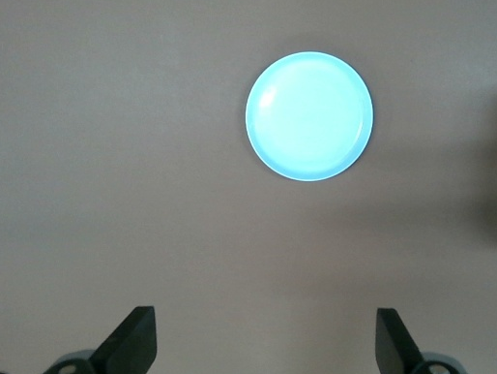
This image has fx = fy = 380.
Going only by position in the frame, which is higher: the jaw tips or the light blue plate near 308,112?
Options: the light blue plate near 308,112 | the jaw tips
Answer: the light blue plate near 308,112
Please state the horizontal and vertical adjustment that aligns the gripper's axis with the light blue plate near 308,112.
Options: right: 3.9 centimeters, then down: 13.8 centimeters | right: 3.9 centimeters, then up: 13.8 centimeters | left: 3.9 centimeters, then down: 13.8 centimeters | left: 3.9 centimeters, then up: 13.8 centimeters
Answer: right: 3.9 centimeters, then up: 13.8 centimeters
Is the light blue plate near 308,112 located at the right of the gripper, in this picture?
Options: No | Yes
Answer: Yes
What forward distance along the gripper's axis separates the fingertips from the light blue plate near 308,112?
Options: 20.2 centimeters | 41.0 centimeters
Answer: 41.0 centimeters
